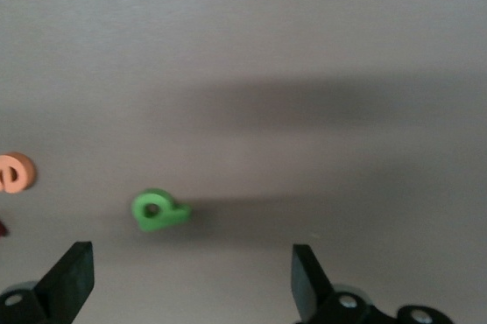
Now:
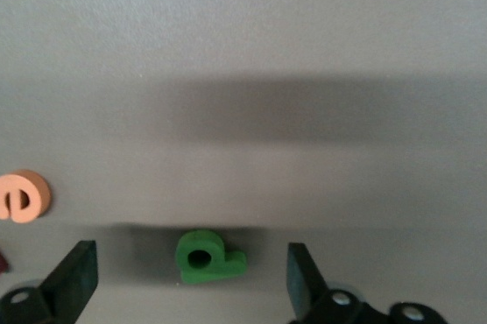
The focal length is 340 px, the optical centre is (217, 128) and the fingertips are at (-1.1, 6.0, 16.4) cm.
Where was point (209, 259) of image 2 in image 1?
[160, 210]
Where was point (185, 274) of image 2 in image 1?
[142, 224]
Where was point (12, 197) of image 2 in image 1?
[4, 173]
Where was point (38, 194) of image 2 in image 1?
[24, 170]
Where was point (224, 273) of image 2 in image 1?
[172, 221]
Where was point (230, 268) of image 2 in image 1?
[176, 216]
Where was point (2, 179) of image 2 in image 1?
out of view
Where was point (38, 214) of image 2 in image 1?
[26, 186]
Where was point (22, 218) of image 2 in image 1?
[13, 189]
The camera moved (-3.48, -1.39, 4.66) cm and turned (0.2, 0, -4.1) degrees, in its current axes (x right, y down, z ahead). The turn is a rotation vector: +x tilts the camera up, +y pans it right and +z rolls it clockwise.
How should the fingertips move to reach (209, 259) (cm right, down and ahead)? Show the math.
Match in image 1: (160, 210)
Lens distortion: small
With the camera's turn undone = (160, 210) rotated by (-0.2, 0, 4.1) degrees = (154, 207)
Parallax in x = 154 - 209 = -55 px
Pixels from centre = 154 - 217 = -63 px
Depth = (focal length * move right - pixels from centre * move ahead) / parallax = (340 * (-3.48) - (-63) * 4.66) / (-55) = (-1183.2 - (-293.58)) / (-55) = -889.62 / (-55) = 16.2 cm
Right of the camera = (x - centre x) * depth / focal length = (209 - 217) * 16.2 / 340 = -0.4 cm
Down from the camera = (y - centre y) * depth / focal length = (259 - 128) * 16.2 / 340 = 6.2 cm
From the fingertips = (right, down, depth) - fingertips = (-0.4, 6.2, 16.2) - (-1.1, 6.0, 16.4) = (0.7, 0.2, -0.2) cm
Between the fingers? yes
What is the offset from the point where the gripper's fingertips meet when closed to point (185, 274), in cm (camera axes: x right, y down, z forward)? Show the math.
Match in image 1: (142, 224)
Lens distortion: small
With the camera's turn undone = (142, 224) rotated by (-0.2, 0, 4.1) degrees = (135, 220)
Parallax in y = 220 - 274 = -54 px
Pixels from centre = 220 - 128 = 92 px
Depth = (focal length * move down - pixels from centre * move ahead) / parallax = (340 * (-1.39) - 92 * 4.66) / (-54) = (-472.6 - 428.72) / (-54) = -901.32 / (-54) = 16.7 cm
Right of the camera = (x - centre x) * depth / focal length = (185 - 217) * 16.7 / 340 = -1.6 cm
Down from the camera = (y - centre y) * depth / focal length = (274 - 128) * 16.7 / 340 = 7.2 cm
From the fingertips = (right, down, depth) - fingertips = (-1.6, 7.2, 16.7) - (-1.1, 6.0, 16.4) = (-0.5, 1.2, 0.3) cm
Between the fingers? maybe
